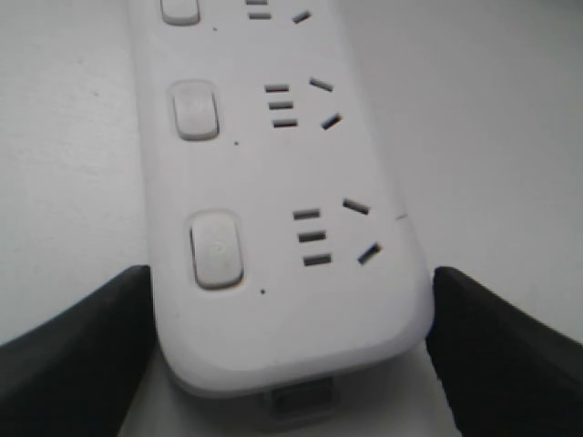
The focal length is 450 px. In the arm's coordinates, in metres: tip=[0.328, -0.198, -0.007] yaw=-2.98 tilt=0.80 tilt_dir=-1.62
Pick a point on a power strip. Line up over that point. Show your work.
Power strip: at (283, 163)
Where the gripper would land: (296, 317)
Offset right in the image ≈ -0.006 m
Offset up in the image ≈ 0.039 m
Image right, in the arm's axes = (cos(yaw), sin(yaw)) = (cos(-2.98), sin(-2.98)) = (-0.987, -0.161)
Image up, in the arm's axes = (-sin(yaw), cos(yaw)) = (0.161, -0.987)
Move = offset right × image right + offset up × image up = -0.006 × (-0.987, -0.161) + 0.039 × (0.161, -0.987) = (0.012, -0.038) m
New position = tip + move = (0.328, -0.198) + (0.012, -0.038) = (0.340, -0.236) m
Length of the move = √(0.012² + (-0.038)²) = 0.040 m
Lined up already (within 0.02 m)? 0.040 ≥ 0.02, so no
